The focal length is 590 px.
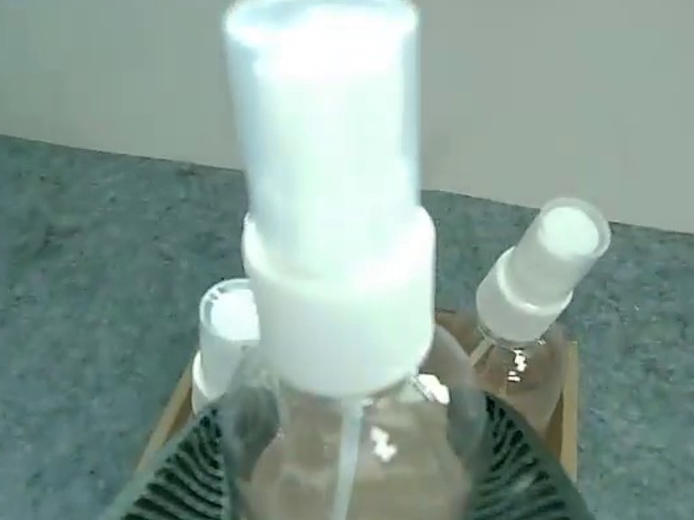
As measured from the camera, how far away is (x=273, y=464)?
94 millimetres

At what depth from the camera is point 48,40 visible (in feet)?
1.15

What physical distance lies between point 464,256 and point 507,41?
110 mm

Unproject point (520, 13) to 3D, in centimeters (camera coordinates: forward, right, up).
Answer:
(26.2, 7.6, 10.8)

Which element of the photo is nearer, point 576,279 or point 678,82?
point 576,279

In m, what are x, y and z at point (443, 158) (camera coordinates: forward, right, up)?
(0.337, 0.055, 0.058)

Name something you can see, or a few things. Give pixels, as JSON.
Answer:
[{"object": "capped bottle", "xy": [336, 308]}]

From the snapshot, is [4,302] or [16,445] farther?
[4,302]

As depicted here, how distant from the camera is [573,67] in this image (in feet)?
0.90

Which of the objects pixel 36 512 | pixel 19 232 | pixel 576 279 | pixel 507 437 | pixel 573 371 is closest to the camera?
pixel 507 437

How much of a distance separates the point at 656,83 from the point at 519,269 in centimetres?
17.1

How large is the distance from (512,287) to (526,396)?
4.6 centimetres

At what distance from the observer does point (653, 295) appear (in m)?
0.30

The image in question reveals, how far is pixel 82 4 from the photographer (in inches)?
12.76

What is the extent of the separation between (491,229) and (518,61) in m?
0.09

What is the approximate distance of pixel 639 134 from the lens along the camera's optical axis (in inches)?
11.43

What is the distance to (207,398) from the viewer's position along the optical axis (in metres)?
0.15

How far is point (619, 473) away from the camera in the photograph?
0.806ft
